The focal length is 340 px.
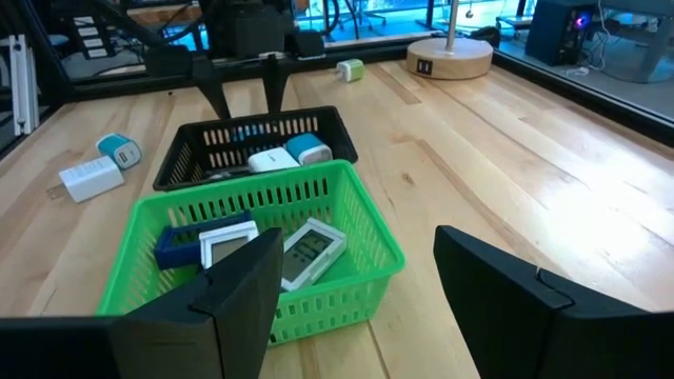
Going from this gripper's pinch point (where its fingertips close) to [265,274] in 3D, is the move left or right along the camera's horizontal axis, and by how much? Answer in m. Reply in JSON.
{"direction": "left", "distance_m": 0.028}

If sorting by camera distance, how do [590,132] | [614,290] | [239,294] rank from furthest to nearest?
[590,132] > [614,290] > [239,294]

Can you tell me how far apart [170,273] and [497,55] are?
60.0 cm

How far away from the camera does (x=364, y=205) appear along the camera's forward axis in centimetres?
21.7

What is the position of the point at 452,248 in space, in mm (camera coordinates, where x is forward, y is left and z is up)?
(94, -32, -17)

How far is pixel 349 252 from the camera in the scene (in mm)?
253

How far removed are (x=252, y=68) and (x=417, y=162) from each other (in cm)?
38.2

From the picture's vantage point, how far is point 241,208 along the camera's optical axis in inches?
10.04

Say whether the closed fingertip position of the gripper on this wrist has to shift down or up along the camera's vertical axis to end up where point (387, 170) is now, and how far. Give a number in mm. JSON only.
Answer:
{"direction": "up", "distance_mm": 36}

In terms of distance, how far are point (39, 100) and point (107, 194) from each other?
0.329 meters

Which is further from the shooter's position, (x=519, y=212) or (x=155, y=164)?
(x=155, y=164)

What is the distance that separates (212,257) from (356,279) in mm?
88

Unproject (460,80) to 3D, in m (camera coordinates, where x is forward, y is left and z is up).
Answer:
(0.541, -0.198, 0.168)

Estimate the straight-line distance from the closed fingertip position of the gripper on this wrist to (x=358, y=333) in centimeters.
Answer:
11.9

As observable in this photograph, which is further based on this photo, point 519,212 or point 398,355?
point 519,212

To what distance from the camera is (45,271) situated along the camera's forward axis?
10.29 inches

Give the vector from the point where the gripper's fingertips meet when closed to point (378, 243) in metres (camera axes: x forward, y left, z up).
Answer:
(0.091, -0.015, -0.014)

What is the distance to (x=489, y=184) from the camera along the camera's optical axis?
31.7 centimetres

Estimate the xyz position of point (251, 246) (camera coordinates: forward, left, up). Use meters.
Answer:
(0.089, 0.022, -0.015)

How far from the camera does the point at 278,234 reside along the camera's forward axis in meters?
0.099

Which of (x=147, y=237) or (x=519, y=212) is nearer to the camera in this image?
(x=147, y=237)

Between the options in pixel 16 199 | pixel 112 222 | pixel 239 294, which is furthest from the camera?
pixel 16 199

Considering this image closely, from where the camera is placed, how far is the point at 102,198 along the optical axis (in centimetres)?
33.6

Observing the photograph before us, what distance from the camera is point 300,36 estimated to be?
1.233 feet

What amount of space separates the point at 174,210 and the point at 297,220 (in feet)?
0.291

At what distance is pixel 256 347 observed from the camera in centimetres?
8.0

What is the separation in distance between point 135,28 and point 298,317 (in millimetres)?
543
